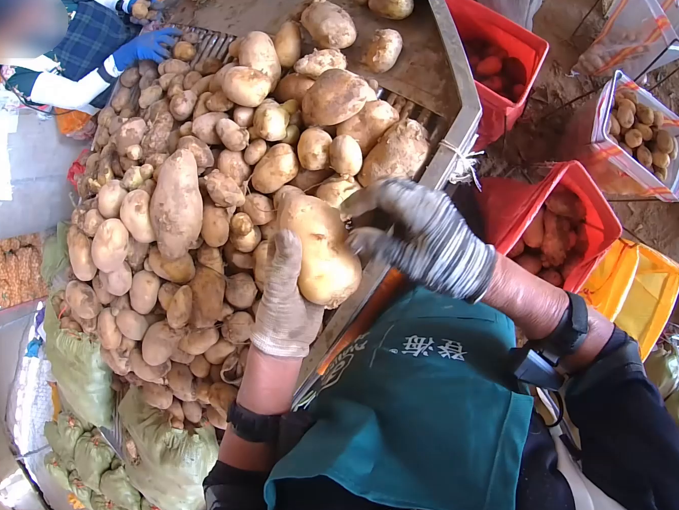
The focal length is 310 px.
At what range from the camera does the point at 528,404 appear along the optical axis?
0.180 metres

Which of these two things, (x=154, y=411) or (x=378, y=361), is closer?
(x=378, y=361)

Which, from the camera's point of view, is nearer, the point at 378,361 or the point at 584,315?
the point at 584,315

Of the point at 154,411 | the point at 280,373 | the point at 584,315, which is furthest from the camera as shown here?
the point at 154,411

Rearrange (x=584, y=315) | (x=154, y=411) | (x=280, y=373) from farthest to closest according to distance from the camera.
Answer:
(x=154, y=411) > (x=280, y=373) > (x=584, y=315)

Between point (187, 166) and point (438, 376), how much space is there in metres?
0.418

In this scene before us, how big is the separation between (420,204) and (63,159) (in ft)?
8.638

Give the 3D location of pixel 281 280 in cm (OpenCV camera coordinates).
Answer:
(-5.0, 2.2, 26.5)

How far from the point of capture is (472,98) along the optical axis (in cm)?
36.3

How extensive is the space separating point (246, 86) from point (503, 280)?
0.417 metres

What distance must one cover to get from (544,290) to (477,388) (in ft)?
0.357

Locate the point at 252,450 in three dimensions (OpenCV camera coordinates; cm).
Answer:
(-9.2, 21.3, 27.9)

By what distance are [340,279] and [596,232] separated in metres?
0.695

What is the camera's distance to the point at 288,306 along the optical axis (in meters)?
0.276

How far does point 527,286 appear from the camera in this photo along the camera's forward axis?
0.238m

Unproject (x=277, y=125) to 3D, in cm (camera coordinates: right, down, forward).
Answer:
(-9.1, -19.0, 42.2)

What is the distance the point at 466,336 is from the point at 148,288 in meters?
0.510

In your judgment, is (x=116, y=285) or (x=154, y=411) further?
(x=154, y=411)

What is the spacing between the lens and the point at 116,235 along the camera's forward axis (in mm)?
390

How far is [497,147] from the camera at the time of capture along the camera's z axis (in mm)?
995

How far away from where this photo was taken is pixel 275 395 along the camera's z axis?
0.974ft

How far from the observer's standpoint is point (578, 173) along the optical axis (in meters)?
0.440

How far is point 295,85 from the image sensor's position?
45.0cm
